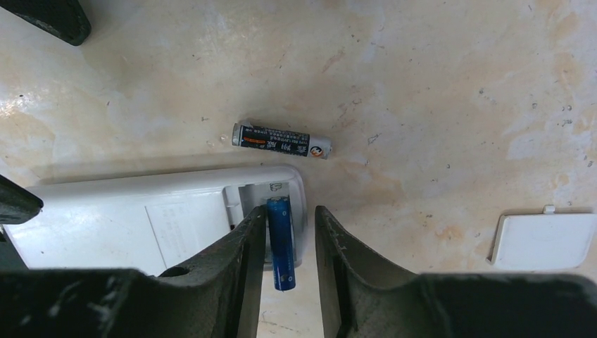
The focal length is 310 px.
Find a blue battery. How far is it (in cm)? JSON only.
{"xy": [279, 203], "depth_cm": 13.4}
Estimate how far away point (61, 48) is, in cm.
12.0
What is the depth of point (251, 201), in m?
0.138
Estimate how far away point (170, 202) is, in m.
0.131
